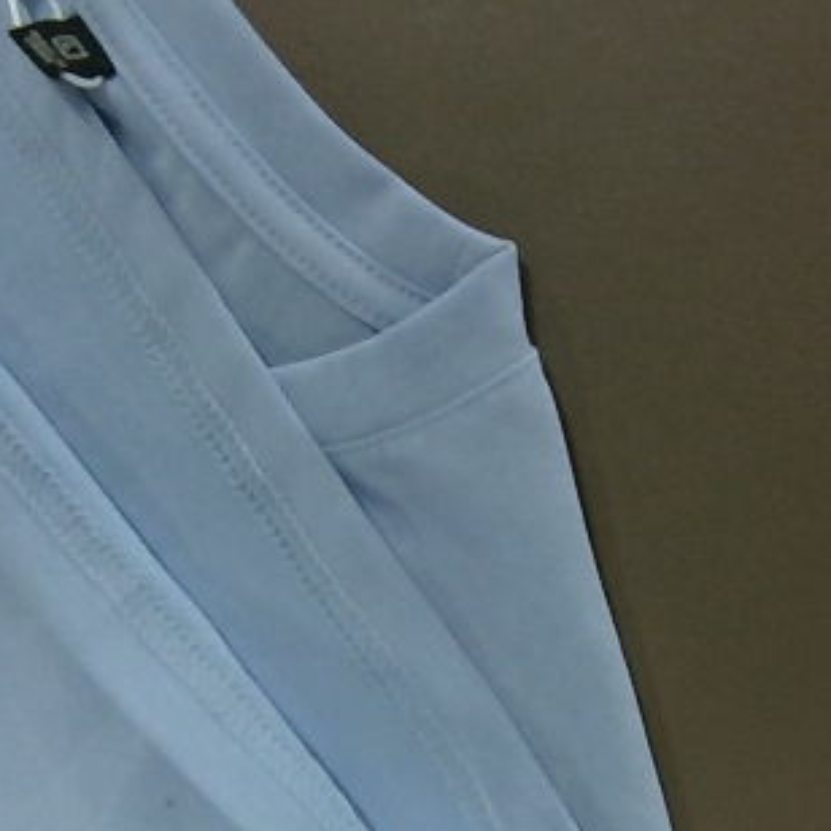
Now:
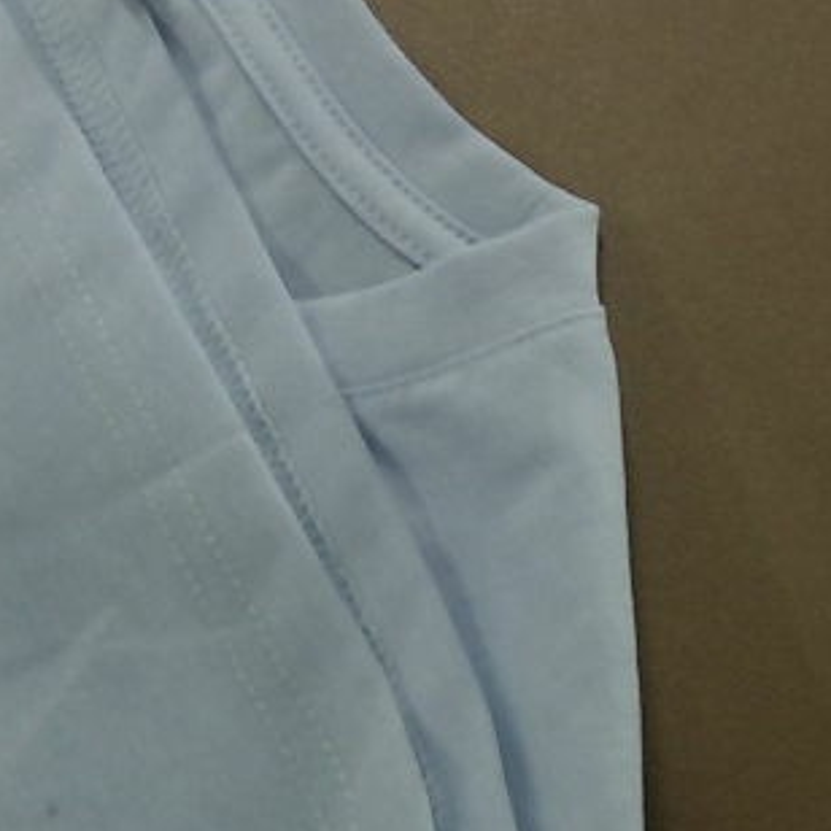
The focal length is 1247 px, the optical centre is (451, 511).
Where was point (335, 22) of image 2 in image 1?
[257, 90]
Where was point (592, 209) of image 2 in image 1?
[510, 248]
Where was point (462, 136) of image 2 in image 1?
[388, 188]
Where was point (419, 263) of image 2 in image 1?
[372, 325]
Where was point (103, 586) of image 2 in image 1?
[172, 636]
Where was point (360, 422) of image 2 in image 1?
[343, 473]
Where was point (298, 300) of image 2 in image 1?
[274, 368]
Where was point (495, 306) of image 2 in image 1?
[442, 358]
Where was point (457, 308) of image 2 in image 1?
[410, 364]
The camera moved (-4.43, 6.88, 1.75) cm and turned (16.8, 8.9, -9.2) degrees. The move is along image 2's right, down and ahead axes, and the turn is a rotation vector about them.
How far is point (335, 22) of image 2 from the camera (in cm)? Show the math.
Same point in image 1: (257, 90)
Lens distortion: small
Without the rotation = (257, 90) rotated by (-16.8, -8.9, 9.2) degrees = (109, 423)
Disparity in y = 423 − 22 = 401 px
Pixels from centre = 423 − 511 = -88 px
Depth = (focal length × move down − pixels from centre × move ahead) / disparity = (1247 × 6.88 − (-88) × 1.75) / 401 = (8579.36 − (-154)) / 401 = 8733.36 / 401 = 21.8 cm
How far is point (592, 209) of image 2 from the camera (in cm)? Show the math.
Same point in image 1: (510, 248)
Lens distortion: small
Without the rotation = (510, 248) rotated by (-16.8, -8.9, 9.2) degrees = (327, 614)
Disparity in y = 614 − 209 = 405 px
Pixels from centre = 614 − 511 = 103 px
Depth = (focal length × move down − pixels from centre × move ahead) / disparity = (1247 × 6.88 − 103 × 1.75) / 405 = (8579.36 − 180.25) / 405 = 8399.11 / 405 = 20.7 cm
